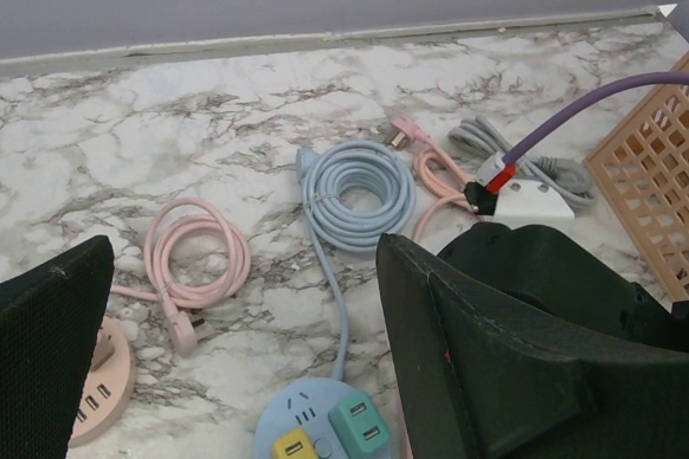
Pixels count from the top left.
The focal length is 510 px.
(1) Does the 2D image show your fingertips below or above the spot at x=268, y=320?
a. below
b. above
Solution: b
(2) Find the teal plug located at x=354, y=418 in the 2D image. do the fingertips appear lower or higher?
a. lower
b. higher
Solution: b
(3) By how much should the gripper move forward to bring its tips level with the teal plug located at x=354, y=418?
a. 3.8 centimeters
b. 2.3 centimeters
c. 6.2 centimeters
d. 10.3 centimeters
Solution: b
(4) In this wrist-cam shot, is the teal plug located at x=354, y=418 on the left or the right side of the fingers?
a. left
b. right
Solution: b
